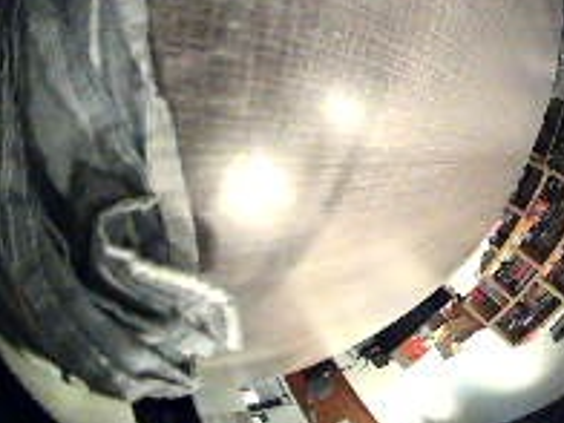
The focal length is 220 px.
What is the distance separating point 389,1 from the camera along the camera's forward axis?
0.129 feet

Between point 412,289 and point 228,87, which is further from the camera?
point 412,289

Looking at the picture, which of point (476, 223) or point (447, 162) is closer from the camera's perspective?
point (447, 162)

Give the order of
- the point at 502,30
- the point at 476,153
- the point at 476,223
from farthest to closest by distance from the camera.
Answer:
1. the point at 476,223
2. the point at 476,153
3. the point at 502,30

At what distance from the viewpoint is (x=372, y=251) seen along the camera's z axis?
0.427 ft

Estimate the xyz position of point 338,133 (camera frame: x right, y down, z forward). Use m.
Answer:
(0.019, -0.025, 0.067)

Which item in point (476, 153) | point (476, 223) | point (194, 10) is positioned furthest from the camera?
point (476, 223)

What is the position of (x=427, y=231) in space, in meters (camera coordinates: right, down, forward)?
(0.111, 0.023, 0.152)

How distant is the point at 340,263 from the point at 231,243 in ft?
0.217

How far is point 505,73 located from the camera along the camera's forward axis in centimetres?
7.8

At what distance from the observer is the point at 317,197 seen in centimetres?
8.3

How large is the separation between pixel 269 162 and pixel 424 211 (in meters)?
0.116

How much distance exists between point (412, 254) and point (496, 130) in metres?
0.125

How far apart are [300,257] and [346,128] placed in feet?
0.209

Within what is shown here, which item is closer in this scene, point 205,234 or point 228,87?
point 228,87

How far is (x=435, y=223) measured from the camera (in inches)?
5.90

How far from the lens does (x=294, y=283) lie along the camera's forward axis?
0.120 m

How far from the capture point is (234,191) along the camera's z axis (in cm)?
7.0

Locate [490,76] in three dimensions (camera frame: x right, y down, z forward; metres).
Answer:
(0.127, -0.070, 0.074)

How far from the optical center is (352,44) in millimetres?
48

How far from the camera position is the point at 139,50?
1.31 inches

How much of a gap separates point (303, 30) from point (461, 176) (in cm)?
15.4
